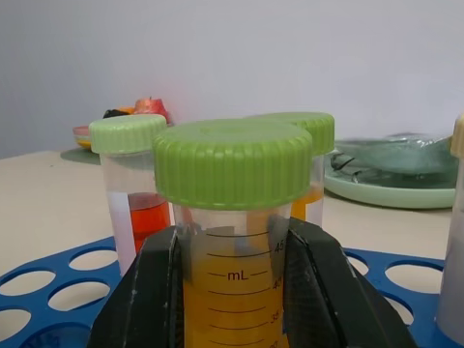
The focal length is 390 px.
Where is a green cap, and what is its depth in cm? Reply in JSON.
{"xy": [245, 163], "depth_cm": 7.1}
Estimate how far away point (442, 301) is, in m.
0.138
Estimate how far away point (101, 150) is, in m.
0.165
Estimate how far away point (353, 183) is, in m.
0.405
